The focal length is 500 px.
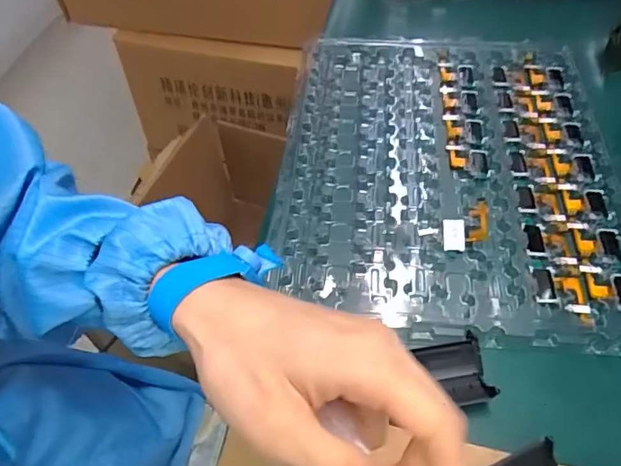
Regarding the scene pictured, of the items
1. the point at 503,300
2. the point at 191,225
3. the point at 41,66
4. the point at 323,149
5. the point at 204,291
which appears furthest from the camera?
the point at 41,66

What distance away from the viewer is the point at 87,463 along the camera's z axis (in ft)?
1.298

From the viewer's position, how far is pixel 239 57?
90.9 centimetres

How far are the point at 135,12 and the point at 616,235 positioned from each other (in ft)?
2.777

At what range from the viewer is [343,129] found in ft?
1.648

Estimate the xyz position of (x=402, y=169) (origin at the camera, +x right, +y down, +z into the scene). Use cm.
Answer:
(8.4, -5.7, 46.1)

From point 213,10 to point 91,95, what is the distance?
0.339 metres

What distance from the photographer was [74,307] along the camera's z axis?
29.0cm

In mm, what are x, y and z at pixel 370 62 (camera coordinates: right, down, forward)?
(66, -186, 564)

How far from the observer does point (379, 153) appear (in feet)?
1.560

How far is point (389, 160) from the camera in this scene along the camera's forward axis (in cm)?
46.4

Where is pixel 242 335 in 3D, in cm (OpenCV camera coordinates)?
(-2.9, 4.5, 21.5)

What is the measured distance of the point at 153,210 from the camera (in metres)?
0.266

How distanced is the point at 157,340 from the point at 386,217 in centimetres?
23.2

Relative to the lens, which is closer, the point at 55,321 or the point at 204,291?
the point at 204,291

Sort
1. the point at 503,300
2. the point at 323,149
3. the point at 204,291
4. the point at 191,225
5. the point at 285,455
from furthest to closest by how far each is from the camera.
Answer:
1. the point at 323,149
2. the point at 503,300
3. the point at 191,225
4. the point at 204,291
5. the point at 285,455

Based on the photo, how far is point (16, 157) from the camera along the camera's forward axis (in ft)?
1.063

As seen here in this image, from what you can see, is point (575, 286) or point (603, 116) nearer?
point (575, 286)

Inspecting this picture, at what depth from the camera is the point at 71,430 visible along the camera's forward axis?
0.402m

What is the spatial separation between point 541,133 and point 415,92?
0.131m

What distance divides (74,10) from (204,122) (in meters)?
0.294

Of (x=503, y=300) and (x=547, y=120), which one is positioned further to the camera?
(x=547, y=120)

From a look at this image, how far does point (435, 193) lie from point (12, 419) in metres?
0.386
